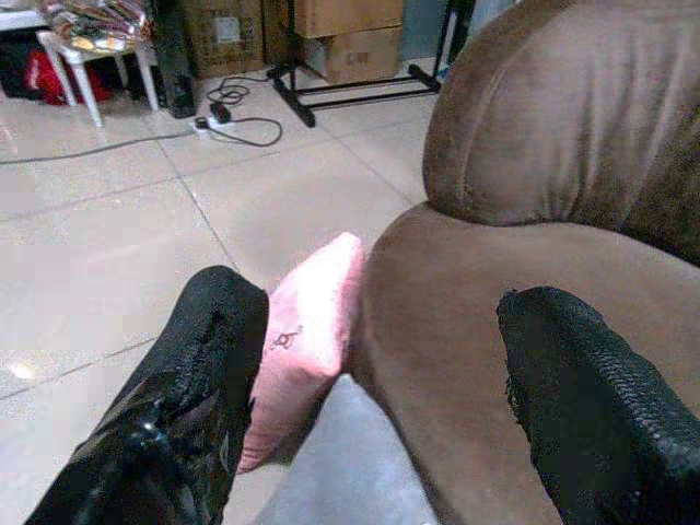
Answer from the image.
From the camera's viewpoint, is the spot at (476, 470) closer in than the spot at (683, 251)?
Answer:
yes
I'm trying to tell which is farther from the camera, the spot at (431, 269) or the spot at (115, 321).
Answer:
spot at (115, 321)
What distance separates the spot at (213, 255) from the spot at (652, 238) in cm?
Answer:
90.0
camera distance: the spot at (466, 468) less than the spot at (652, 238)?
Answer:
yes
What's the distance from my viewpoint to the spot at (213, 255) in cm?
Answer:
109.0
